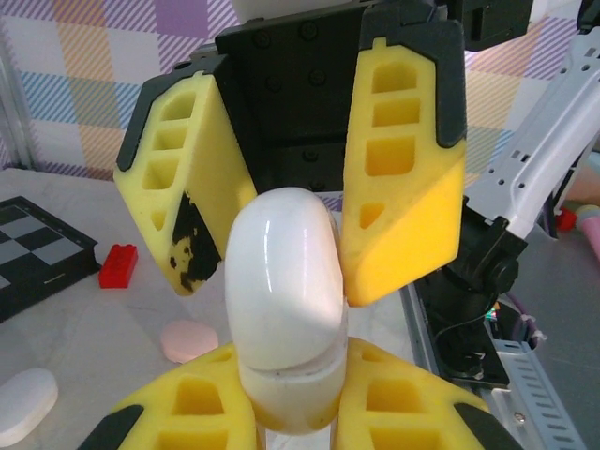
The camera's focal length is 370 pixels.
With the pink oval case at (188, 339) as zero, what's the depth of the red block at (117, 264)?
[a] 17.1 centimetres
[b] 9.2 centimetres
[c] 31.7 centimetres
[d] 58.6 centimetres
b
Is pixel (135, 56) nearer to the camera than pixel (315, 247), or the other way round?
[a] pixel (315, 247)
[b] pixel (135, 56)
a
From where this photo was taken, how far away is pixel (558, 158)?
[a] 15.5 centimetres
[b] 34.1 centimetres
[c] 7.1 centimetres
b
What's the difference between how far pixel (528, 85) is and how far pixel (97, 280) is from the camera?
[a] 15.2 centimetres
[b] 38.4 centimetres
[c] 61.0 centimetres
[d] 24.1 centimetres
a
How much farther into the scene does pixel (498, 395) lie than pixel (428, 230)?
[a] 52.0 centimetres
[b] 29.7 centimetres
b
What's the spatial distance between the red block at (117, 264) and pixel (135, 56)?
[a] 318.4 centimetres
[b] 39.8 centimetres
[c] 159.1 centimetres
[d] 79.5 centimetres
b
